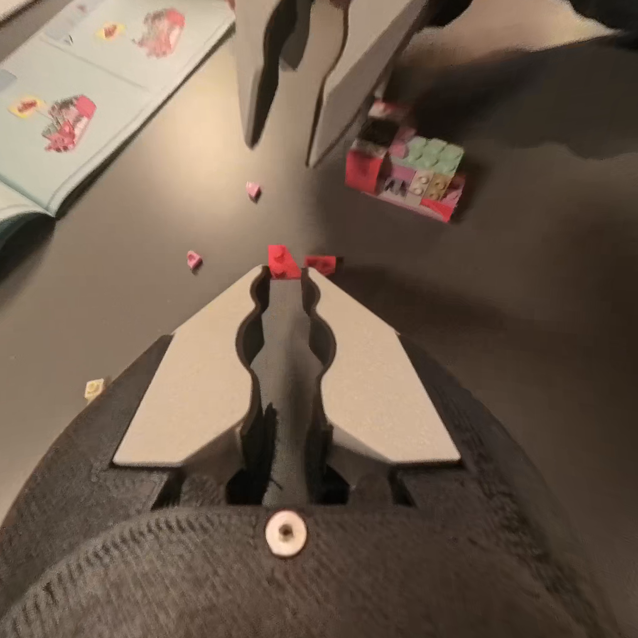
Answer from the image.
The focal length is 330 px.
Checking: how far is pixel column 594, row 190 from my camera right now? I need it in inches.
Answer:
It's about 7.7 inches away.
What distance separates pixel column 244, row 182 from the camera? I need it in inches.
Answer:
Depth: 7.5 inches.
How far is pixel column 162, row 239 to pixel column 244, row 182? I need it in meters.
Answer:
About 0.058 meters apart.
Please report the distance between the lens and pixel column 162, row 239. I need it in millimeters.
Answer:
Roughly 179 millimeters from the viewpoint.
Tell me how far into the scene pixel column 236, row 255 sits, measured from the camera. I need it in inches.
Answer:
I'd say 7.0 inches.
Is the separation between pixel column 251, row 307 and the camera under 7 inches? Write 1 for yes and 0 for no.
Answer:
1
